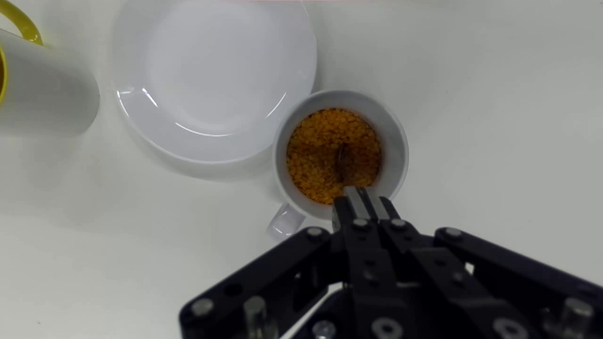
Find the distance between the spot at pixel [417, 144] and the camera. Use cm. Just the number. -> 30.2
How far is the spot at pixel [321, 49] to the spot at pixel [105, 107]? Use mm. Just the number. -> 215
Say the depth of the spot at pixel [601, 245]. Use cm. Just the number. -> 29.9
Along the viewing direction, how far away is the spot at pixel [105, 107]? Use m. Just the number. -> 0.312
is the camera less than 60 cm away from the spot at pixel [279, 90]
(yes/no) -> Yes
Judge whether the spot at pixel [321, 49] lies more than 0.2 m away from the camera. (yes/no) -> Yes
